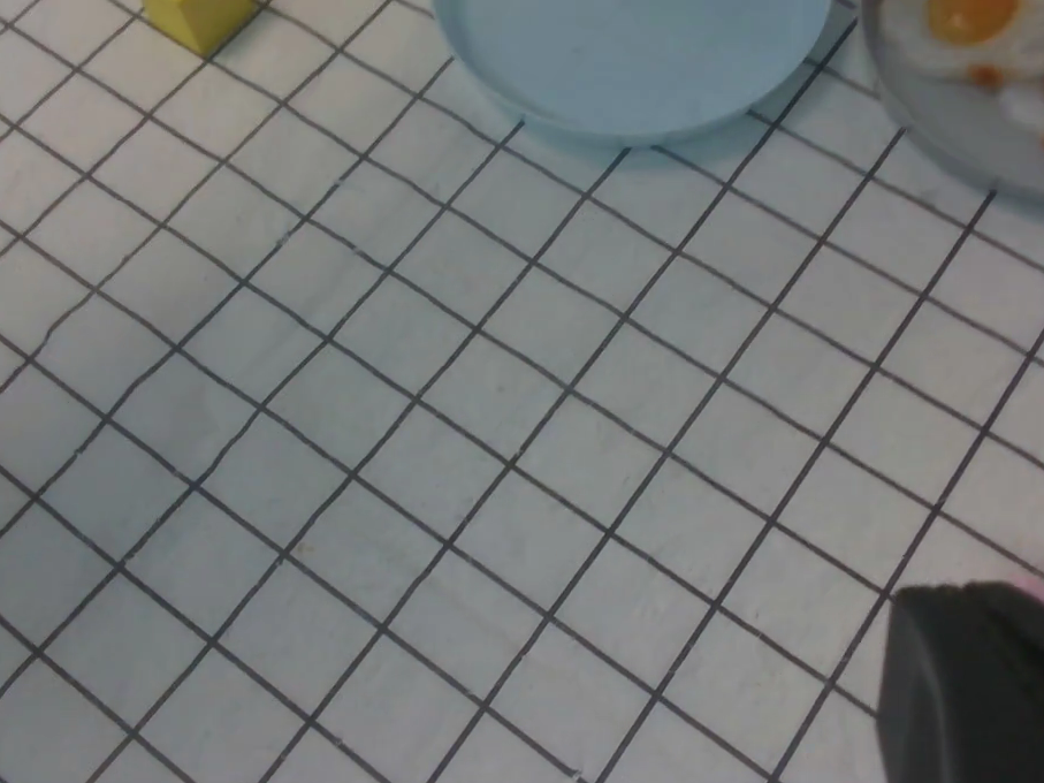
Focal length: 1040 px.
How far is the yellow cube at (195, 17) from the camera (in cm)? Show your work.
Real size ~ 4.6 cm
Edges: (147, 17), (248, 17)
Size in the image = 248 - 147 = 101 px
Depth = focal length * real size / size in the image = 1040 * 4.6 / 101 = 47.4 cm
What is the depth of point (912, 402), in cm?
42.2
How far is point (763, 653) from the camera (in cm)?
38.4
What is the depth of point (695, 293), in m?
0.445
